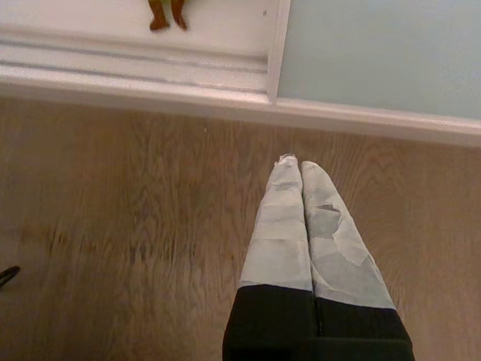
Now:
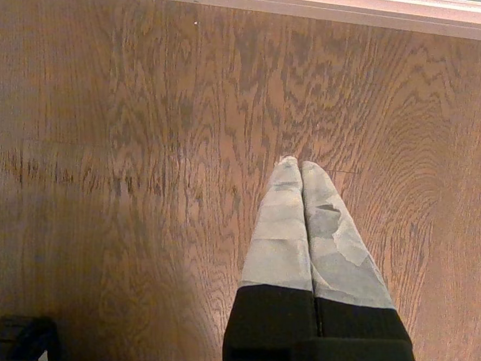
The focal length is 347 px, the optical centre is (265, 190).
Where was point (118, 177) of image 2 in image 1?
[134, 247]
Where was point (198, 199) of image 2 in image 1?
[201, 265]
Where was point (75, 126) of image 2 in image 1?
[104, 206]
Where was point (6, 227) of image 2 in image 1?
[29, 293]
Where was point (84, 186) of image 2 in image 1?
[104, 255]
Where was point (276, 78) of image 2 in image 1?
[265, 168]
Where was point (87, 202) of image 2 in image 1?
[104, 270]
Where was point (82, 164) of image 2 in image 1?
[105, 236]
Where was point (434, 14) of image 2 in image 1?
[378, 122]
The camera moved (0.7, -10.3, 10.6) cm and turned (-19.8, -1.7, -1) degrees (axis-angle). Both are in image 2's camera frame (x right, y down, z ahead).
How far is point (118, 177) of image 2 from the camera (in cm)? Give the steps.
In image 1: (134, 247)
Lens distortion: small
Corrected for the turn = (134, 247) rotated by (19.8, 1.7, 1) degrees = (145, 124)
Parallax in y = 124 - 177 = -53 px
Pixels from centre = 124 - 190 = -66 px
Depth = (focal length * move down - pixels from centre * move ahead) / parallax = (347 * (-10.3) - (-66) * 10.6) / (-53) = (-3574.1 - (-699.6)) / (-53) = -2874.5 / (-53) = 54.2 cm
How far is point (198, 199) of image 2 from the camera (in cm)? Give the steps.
In image 1: (201, 265)
Lens distortion: small
Corrected for the turn = (201, 265) rotated by (19.8, 1.7, 1) degrees = (212, 143)
Parallax in y = 143 - 199 = -56 px
Pixels from centre = 143 - 190 = -47 px
Depth = (focal length * move down - pixels from centre * move ahead) / parallax = (347 * (-10.3) - (-47) * 10.6) / (-56) = (-3574.1 - (-498.2)) / (-56) = -3075.9 / (-56) = 54.9 cm
